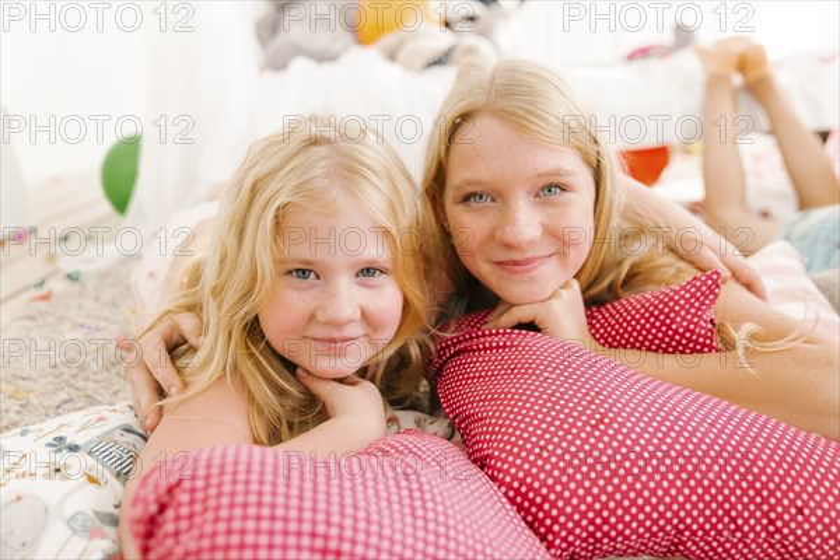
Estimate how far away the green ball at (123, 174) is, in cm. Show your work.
Edges: (129, 135), (118, 214)
True size ≈ 22.3 cm
Apparent size = √((129 − 118)² + (214 − 135)²) = 80 px
Focal length ≈ 750 px
Depth = focal length × true size / apparent size = 750 × 22.3 / 80 = 209.1 cm
